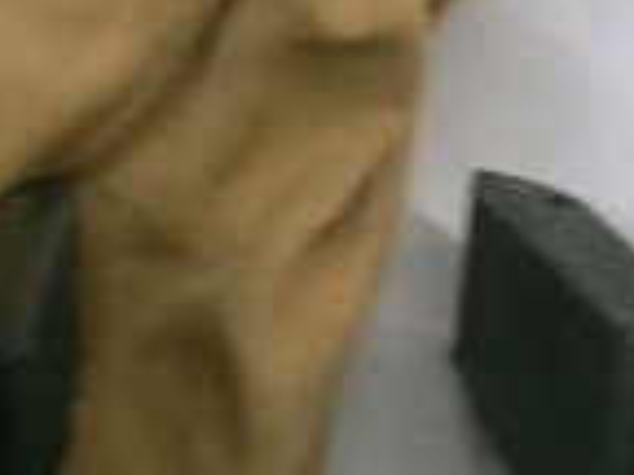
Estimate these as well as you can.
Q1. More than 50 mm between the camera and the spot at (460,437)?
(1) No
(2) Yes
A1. 2

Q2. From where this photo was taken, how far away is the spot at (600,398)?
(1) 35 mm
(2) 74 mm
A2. 2

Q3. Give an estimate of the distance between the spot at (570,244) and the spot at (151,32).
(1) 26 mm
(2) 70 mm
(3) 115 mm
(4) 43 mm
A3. 4

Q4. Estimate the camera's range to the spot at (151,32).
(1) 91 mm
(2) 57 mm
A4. 1

